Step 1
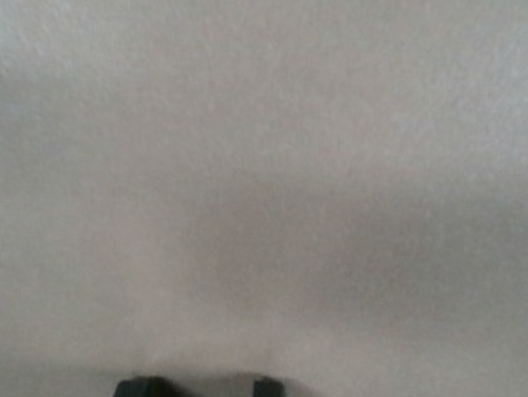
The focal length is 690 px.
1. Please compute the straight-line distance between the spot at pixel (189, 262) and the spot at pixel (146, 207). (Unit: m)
0.016 meters
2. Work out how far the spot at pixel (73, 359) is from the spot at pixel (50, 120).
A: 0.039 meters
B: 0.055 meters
B
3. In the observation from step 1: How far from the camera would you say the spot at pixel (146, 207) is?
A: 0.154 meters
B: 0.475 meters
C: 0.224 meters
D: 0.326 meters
A
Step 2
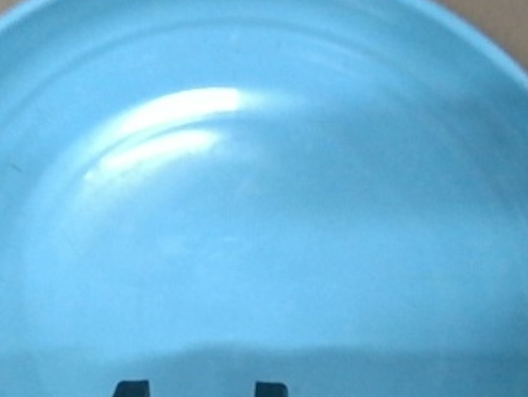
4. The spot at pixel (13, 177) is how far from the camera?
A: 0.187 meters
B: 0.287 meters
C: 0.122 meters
A
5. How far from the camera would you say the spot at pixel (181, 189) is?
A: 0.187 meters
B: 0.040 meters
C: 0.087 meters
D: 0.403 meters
A
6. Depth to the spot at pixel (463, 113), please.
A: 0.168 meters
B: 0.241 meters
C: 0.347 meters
A
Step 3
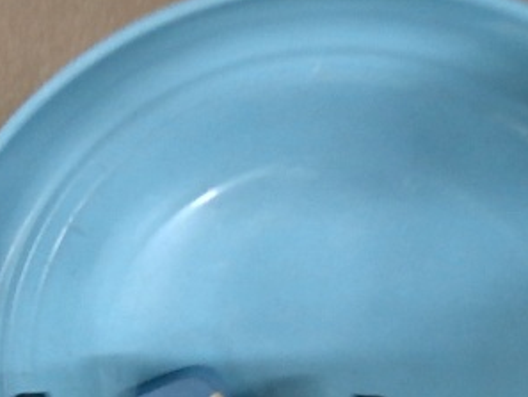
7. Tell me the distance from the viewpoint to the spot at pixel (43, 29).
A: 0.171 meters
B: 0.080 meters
A
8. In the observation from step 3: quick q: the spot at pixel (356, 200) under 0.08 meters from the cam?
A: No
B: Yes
A
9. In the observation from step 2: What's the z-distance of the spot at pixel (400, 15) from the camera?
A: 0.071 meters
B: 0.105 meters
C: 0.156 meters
C
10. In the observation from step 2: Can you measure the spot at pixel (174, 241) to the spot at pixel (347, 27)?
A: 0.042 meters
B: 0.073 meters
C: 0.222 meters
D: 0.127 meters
B
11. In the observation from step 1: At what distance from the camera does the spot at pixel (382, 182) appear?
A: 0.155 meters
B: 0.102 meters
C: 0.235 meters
A
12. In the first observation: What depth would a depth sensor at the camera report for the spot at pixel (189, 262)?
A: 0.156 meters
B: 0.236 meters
A
